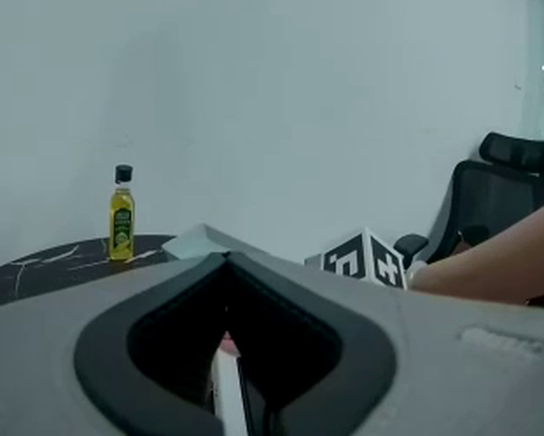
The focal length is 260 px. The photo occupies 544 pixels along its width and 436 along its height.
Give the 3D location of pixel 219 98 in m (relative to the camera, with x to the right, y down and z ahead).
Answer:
(-0.158, -0.360, 0.742)

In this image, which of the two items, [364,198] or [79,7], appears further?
[364,198]

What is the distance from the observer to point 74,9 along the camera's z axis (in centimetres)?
48.2

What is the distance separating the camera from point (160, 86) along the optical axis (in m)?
0.675

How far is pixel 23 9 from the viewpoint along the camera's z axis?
0.418 metres

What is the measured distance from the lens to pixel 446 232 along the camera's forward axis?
119.2 cm

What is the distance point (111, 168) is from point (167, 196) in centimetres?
20.6

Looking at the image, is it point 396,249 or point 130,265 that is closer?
point 130,265

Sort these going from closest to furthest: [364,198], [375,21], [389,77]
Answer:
1. [375,21]
2. [389,77]
3. [364,198]

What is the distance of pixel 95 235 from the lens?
0.826 metres

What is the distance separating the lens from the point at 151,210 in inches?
33.38

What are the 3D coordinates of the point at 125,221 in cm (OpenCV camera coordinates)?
(-29.8, 2.2, 50.8)

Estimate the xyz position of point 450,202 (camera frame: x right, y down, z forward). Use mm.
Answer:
(863, -27, 1223)

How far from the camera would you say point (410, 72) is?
0.896 metres

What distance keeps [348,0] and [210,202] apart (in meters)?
0.862

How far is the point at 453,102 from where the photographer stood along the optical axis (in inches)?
40.49

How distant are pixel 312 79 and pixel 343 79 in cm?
12.4

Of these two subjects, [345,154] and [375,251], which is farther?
[345,154]

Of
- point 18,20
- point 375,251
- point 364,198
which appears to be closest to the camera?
point 375,251

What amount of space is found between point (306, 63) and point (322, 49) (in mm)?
78

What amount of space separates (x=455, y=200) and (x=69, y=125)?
1.610 metres

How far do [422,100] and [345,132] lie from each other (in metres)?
0.398

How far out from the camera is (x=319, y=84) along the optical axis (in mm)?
812
